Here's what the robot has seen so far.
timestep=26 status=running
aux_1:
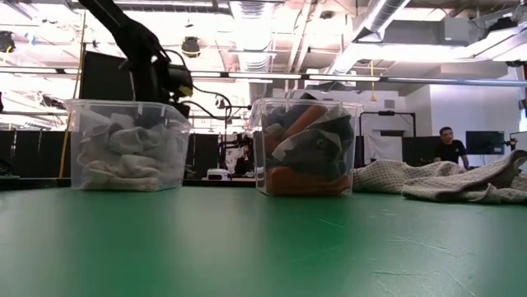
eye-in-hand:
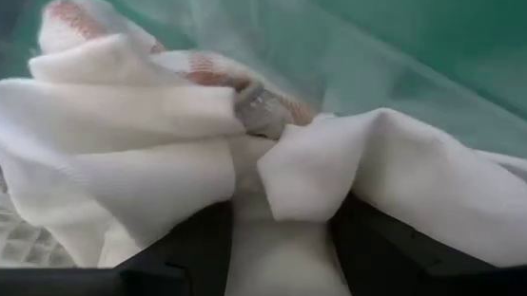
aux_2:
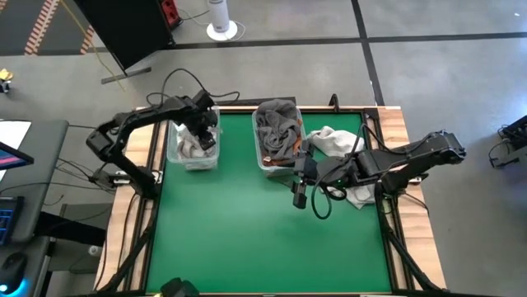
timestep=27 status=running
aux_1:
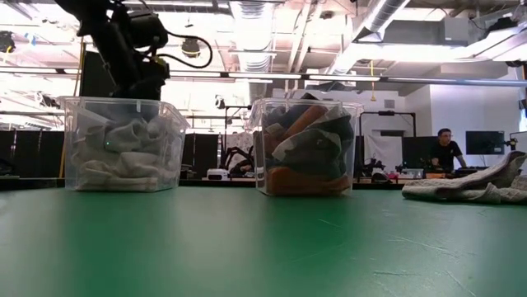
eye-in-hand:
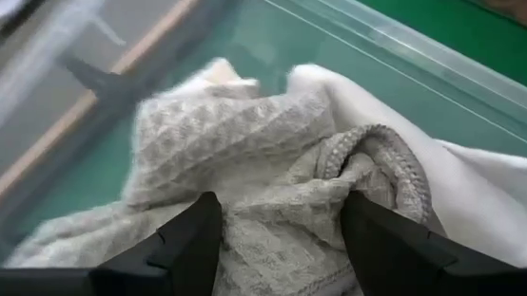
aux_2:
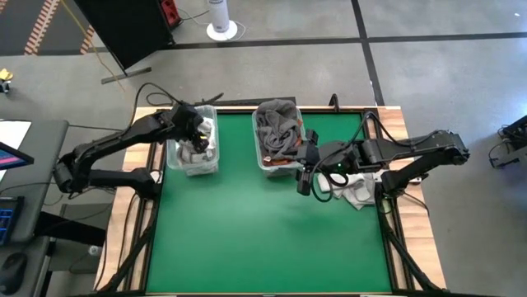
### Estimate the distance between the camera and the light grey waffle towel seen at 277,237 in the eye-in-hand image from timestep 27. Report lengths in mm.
The camera is separated from the light grey waffle towel seen at 277,237 in the eye-in-hand image from timestep 27 by 97 millimetres.

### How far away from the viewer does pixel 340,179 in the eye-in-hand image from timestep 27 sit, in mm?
Pixel 340,179 in the eye-in-hand image from timestep 27 sits 98 millimetres from the camera.

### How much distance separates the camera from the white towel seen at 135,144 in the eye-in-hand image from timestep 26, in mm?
The camera sees the white towel seen at 135,144 in the eye-in-hand image from timestep 26 at a depth of 86 millimetres.

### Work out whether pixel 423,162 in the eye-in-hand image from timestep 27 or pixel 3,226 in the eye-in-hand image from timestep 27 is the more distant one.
Of pixel 423,162 in the eye-in-hand image from timestep 27 and pixel 3,226 in the eye-in-hand image from timestep 27, the more remote from the camera is pixel 3,226 in the eye-in-hand image from timestep 27.

